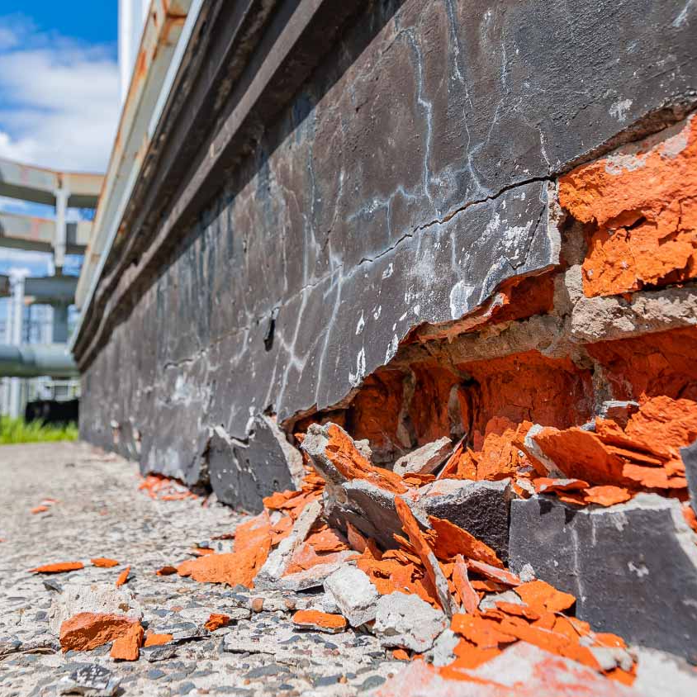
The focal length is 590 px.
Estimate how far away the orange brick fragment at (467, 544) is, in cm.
34.6
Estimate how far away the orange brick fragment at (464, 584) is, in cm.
31.9
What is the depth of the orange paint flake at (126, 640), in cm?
32.8
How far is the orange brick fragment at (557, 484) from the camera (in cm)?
31.2
